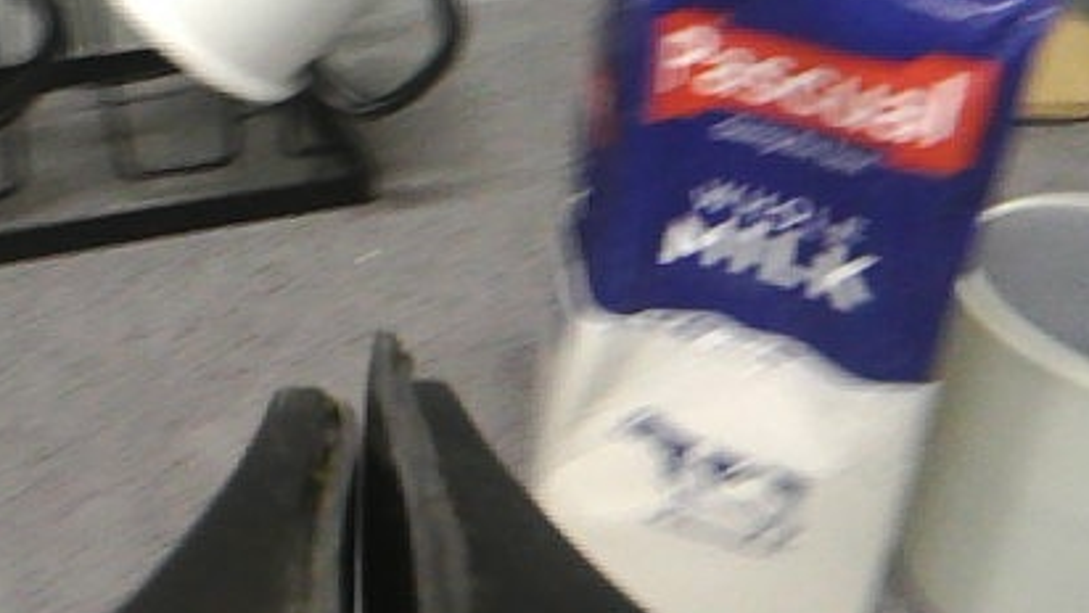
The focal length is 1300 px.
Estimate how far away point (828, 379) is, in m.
0.253
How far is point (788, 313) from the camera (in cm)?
24.9
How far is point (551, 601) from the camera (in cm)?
7.6
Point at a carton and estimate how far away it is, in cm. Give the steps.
Location: (804, 236)
Endpoints: (572, 214), (959, 275)
Apparent span = √((959 - 572)² + (275 - 214)²) = 392 px
Actual span ≈ 7.2 cm
Depth = focal length · actual span / apparent span = 1300 · 7.2 / 392 = 23.9 cm
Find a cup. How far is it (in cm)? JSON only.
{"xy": [1082, 445], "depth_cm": 28.0}
